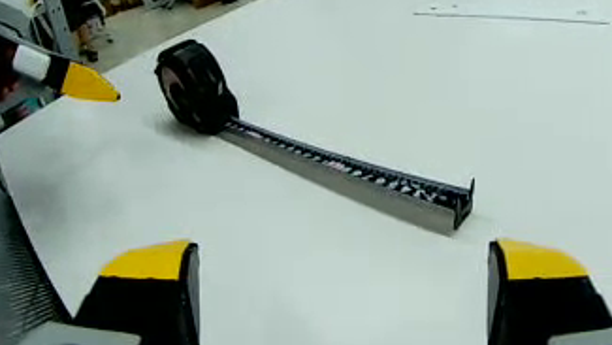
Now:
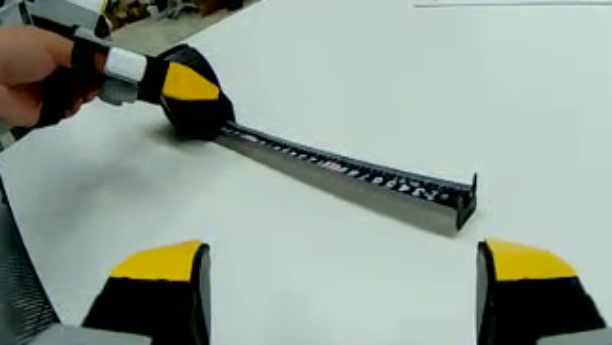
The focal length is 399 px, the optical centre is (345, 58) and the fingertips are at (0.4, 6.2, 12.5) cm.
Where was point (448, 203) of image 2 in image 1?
[447, 205]
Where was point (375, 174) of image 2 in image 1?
[378, 175]
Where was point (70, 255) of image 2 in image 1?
[74, 245]
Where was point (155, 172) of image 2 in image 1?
[158, 165]
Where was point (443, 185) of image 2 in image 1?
[442, 188]
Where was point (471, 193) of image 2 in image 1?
[468, 196]
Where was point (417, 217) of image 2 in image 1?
[416, 218]
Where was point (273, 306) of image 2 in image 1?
[272, 304]
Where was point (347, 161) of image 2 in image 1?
[350, 161]
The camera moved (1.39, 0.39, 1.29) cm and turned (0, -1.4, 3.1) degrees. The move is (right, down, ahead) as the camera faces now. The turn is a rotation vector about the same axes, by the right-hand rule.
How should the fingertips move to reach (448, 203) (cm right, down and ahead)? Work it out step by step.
Same point in image 1: (447, 205)
Lens distortion: too large to triangulate
Depth: about 20.2 cm
Right of the camera: about 5.6 cm
Down from the camera: about 7.9 cm
From the fingertips = (right, down, depth) - fingertips = (5.6, 7.9, 20.2) - (0.4, 6.2, 12.5) = (5.2, 1.7, 7.7) cm
Would the fingertips close on that exact spot? no
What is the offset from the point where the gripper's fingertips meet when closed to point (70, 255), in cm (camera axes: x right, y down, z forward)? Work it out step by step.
Same point in image 1: (74, 245)
Lens distortion: too large to triangulate
Depth: about 22.8 cm
Right of the camera: about -21.4 cm
Down from the camera: about 15.3 cm
From the fingertips = (right, down, depth) - fingertips = (-21.4, 15.3, 22.8) - (0.4, 6.2, 12.5) = (-21.8, 9.1, 10.3) cm
Would the fingertips close on that exact spot? no
